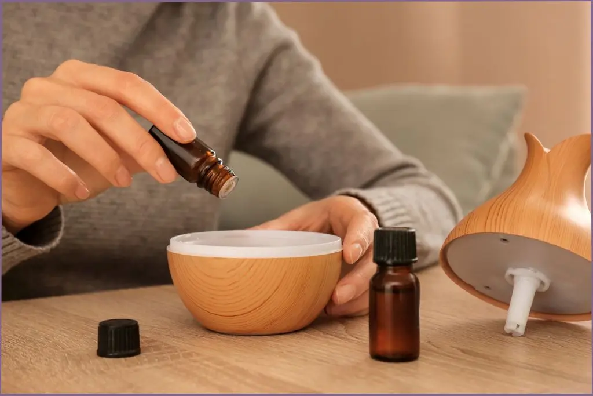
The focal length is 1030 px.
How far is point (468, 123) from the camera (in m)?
1.152
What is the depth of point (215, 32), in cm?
89.2
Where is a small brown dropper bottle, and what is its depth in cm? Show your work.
Position in the image: (394, 297)
Edges: (394, 360), (395, 227)
Apparent size = sqrt((395 - 394)^2 + (360 - 227)^2) = 133 px
Actual size ≈ 6.6 cm
Depth = focal length * actual size / apparent size = 1030 * 6.6 / 133 = 51.1 cm
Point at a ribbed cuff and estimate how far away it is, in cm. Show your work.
Position in the image: (413, 214)
Edges: (339, 191), (448, 233)
Apparent size = sqrt((448 - 339)^2 + (233 - 191)^2) = 117 px
Actual size ≈ 8.7 cm
Depth = focal length * actual size / apparent size = 1030 * 8.7 / 117 = 76.6 cm
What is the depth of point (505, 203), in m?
0.537
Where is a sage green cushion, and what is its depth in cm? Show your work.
Position in the image: (415, 130)
Edges: (223, 204), (517, 119)
Apparent size = sqrt((517 - 223)^2 + (204 - 119)^2) = 306 px
Actual size ≈ 34.7 cm
Depth = focal length * actual size / apparent size = 1030 * 34.7 / 306 = 116.8 cm
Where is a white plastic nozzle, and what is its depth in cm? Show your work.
Position in the image: (522, 297)
Edges: (512, 335), (530, 268)
Apparent size = sqrt((530 - 512)^2 + (335 - 268)^2) = 69 px
Actual size ≈ 3.7 cm
Depth = focal length * actual size / apparent size = 1030 * 3.7 / 69 = 55.2 cm
